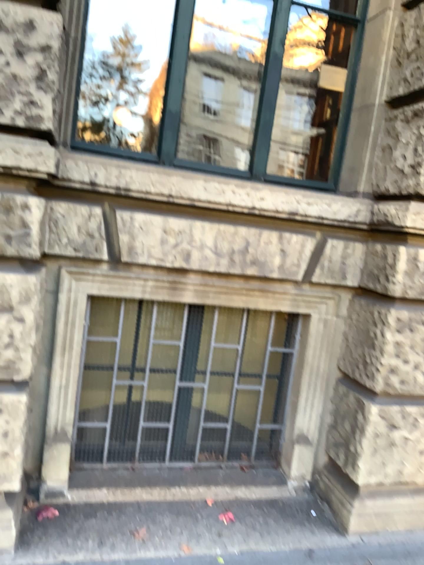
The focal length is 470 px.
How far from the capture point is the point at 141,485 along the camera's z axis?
8.51ft

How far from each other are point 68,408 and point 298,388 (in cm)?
130

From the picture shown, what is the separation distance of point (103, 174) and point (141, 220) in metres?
0.28

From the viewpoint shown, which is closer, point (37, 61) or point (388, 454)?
point (37, 61)

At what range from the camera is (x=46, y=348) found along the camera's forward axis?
232 cm

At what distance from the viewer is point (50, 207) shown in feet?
7.18

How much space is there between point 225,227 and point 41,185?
35.4 inches

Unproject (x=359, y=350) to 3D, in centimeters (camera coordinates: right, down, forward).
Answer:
(82, 41, 261)

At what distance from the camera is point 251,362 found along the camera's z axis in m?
2.82

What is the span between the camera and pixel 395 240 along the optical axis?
2494 millimetres

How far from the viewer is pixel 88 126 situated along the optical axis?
2.50 meters

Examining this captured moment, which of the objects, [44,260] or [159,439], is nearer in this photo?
[44,260]

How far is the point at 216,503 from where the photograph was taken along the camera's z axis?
2.60 metres

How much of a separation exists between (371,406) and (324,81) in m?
3.30

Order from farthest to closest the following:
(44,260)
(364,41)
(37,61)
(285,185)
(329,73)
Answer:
(329,73) → (364,41) → (285,185) → (44,260) → (37,61)

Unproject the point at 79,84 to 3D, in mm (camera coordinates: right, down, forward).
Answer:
(-649, -949, 2332)

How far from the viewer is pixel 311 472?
286 cm

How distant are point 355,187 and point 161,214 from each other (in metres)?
1.13

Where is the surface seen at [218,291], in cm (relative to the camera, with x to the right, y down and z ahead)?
(4, 8, 253)

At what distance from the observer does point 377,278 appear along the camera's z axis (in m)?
2.51

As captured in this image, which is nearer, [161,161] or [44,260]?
[44,260]

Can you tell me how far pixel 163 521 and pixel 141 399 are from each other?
2.05 feet

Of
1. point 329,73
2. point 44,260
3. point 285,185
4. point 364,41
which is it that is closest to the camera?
point 44,260
